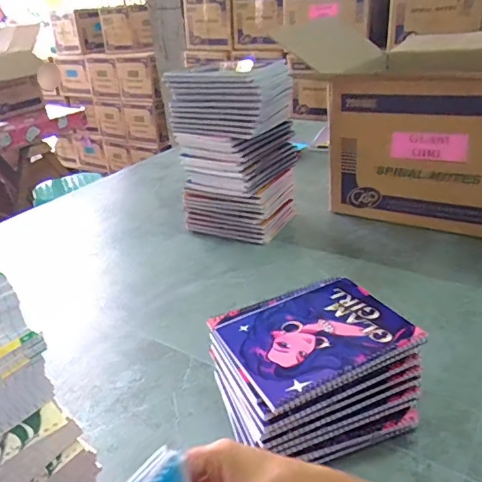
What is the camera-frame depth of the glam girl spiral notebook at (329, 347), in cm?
54.4
